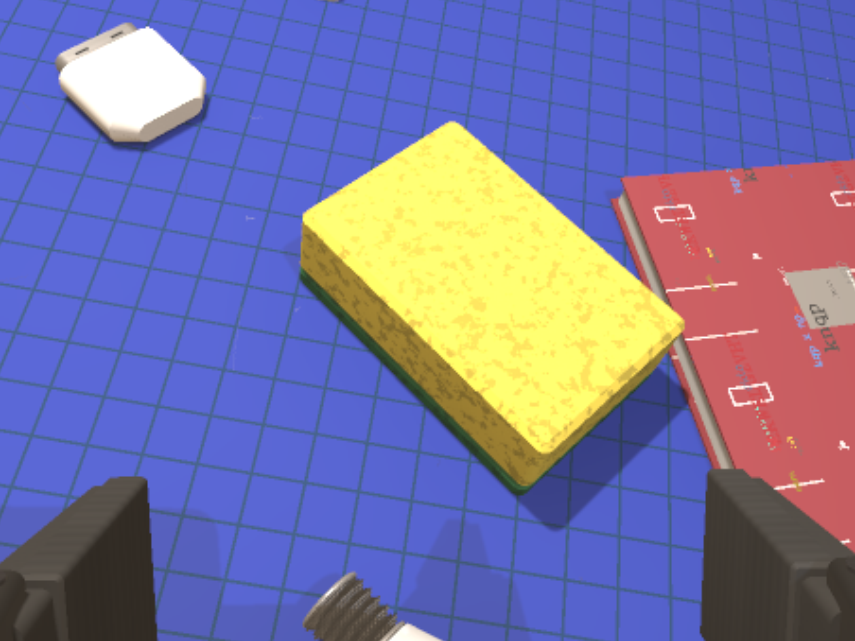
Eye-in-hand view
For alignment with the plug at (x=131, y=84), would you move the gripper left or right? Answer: Going by the photo, left.
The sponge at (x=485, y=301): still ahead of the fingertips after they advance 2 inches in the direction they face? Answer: Yes.
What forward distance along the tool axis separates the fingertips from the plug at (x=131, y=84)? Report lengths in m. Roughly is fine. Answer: Still 0.17 metres.
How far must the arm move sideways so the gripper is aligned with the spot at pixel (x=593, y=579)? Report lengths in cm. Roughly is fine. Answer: About 4 centimetres right, I think.
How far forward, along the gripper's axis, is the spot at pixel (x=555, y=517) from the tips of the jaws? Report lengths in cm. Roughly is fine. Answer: 11 centimetres along the approach axis.
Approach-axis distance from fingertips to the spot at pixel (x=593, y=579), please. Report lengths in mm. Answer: The spot at pixel (x=593, y=579): 97 millimetres.
